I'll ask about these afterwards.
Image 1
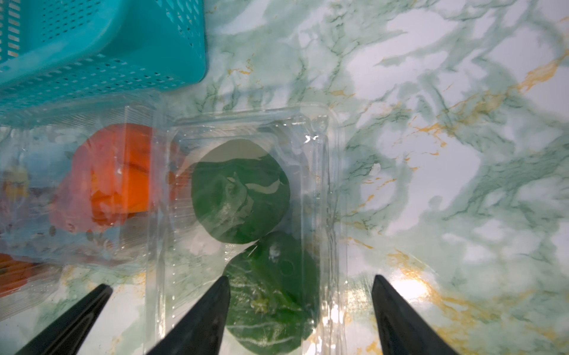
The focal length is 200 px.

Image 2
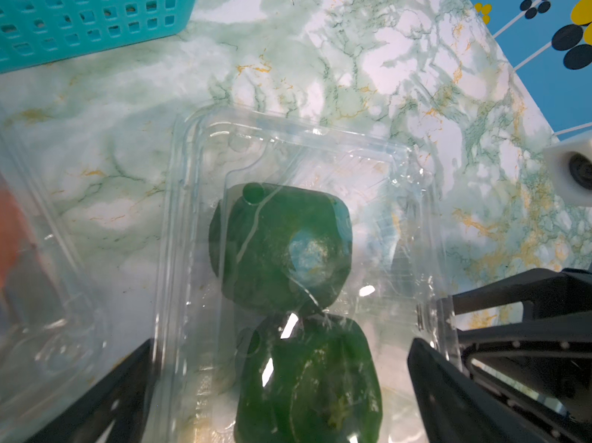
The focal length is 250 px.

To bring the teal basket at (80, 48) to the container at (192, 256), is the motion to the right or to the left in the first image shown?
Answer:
right
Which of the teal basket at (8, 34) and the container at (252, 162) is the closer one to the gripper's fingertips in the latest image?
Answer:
the container
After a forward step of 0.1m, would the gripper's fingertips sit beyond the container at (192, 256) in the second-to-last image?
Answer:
yep
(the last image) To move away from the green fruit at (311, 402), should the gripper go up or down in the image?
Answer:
up
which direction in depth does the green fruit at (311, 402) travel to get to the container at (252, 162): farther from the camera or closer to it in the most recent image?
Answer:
farther
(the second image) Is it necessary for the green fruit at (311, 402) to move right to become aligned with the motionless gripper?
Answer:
nope
